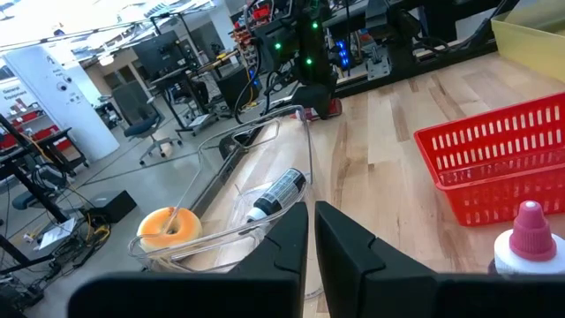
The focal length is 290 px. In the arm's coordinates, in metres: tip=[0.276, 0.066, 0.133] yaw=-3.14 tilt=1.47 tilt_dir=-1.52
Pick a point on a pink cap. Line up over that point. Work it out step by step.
Pink cap: at (532, 243)
Where the gripper would land: below the picture
Gap right in the picture ≈ 0.084 m
Gap up in the picture ≈ 0.010 m
Picture right, in the arm's axes = (cos(yaw), sin(yaw)) = (cos(-3.14), sin(-3.14)) = (-1.000, -0.002)
Picture up, in the arm's axes = (-sin(yaw), cos(yaw)) = (0.002, -1.000)
Move = gap right × picture right + gap up × picture up = 0.084 × (-1.000, -0.002) + 0.010 × (0.002, -1.000) = (-0.084, -0.010) m
Goal = tip + move = (0.276, 0.066) + (-0.084, -0.010) = (0.192, 0.056) m
Length of the move = √((-0.084)² + (-0.010)²) = 0.085 m
Lined up already (within 0.02 m)? 0.085 ≥ 0.02, so no
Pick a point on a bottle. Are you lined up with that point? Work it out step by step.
Bottle: at (279, 197)
Where the gripper would land: below the picture
Gap right in the picture ≈ -0.069 m
Gap up in the picture ≈ 0.204 m
Picture right, in the arm's axes = (cos(yaw), sin(yaw)) = (cos(-3.14), sin(-3.14)) = (-1.000, -0.002)
Picture up, in the arm's axes = (-sin(yaw), cos(yaw)) = (0.002, -1.000)
Move = gap right × picture right + gap up × picture up = -0.069 × (-1.000, -0.002) + 0.204 × (0.002, -1.000) = (0.069, -0.204) m
Goal = tip + move = (0.276, 0.066) + (0.069, -0.204) = (0.345, -0.138) m
Length of the move = √(0.069² + (-0.204)²) = 0.215 m
Lined up (within 0.02 m)? 0.215 ≥ 0.02, so no
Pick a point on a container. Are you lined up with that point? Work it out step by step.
Container: at (493, 153)
Where the gripper would land: below the picture
Gap right in the picture ≈ 0.171 m
Gap up in the picture ≈ 0.191 m
Picture right, in the arm's axes = (cos(yaw), sin(yaw)) = (cos(-3.14), sin(-3.14)) = (-1.000, -0.002)
Picture up, in the arm's axes = (-sin(yaw), cos(yaw)) = (0.002, -1.000)
Move = gap right × picture right + gap up × picture up = 0.171 × (-1.000, -0.002) + 0.191 × (0.002, -1.000) = (-0.171, -0.191) m
Goal = tip + move = (0.276, 0.066) + (-0.171, -0.191) = (0.105, -0.125) m
Length of the move = √((-0.171)² + (-0.191)²) = 0.256 m
Lined up (within 0.02 m)? 0.256 ≥ 0.02, so no
